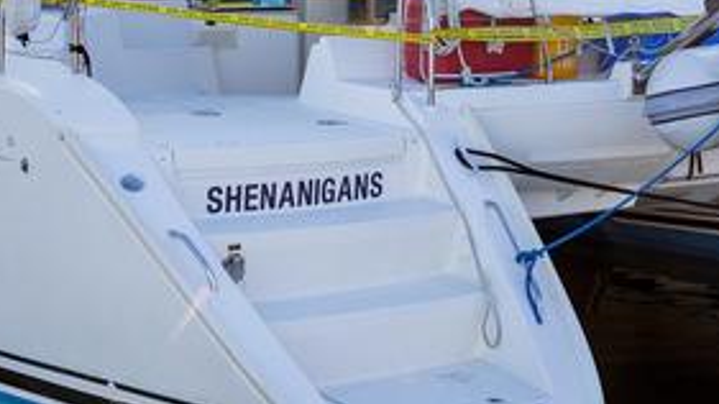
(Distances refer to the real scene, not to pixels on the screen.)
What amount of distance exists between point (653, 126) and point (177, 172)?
177 cm

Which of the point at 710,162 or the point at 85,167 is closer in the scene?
the point at 85,167

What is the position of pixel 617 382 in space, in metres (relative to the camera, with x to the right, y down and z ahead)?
(1.01, 0.70, 7.13)

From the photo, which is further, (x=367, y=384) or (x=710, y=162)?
(x=710, y=162)

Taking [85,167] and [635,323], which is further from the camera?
[635,323]

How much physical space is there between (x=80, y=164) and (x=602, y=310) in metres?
3.52

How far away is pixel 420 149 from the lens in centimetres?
619

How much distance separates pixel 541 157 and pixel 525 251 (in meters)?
0.80

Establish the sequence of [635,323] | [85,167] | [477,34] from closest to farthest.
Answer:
[85,167] → [477,34] → [635,323]

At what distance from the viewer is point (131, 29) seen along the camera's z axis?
755cm

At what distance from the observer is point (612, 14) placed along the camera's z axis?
7.14 meters

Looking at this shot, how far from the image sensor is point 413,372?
18.7 ft

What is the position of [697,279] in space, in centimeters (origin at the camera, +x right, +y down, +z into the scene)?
(167, 39, 899)

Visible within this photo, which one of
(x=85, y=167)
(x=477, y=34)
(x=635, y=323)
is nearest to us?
(x=85, y=167)

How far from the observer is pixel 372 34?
666 cm

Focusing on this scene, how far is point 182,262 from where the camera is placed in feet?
17.5

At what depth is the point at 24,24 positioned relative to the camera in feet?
19.9

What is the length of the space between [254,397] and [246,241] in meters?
0.63

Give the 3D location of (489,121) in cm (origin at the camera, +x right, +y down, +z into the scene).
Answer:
(46, -29, 652)

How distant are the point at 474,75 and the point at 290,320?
63.9 inches

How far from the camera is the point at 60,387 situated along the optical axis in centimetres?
592

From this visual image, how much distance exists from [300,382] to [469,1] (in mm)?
2159

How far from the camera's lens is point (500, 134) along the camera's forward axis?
6533mm
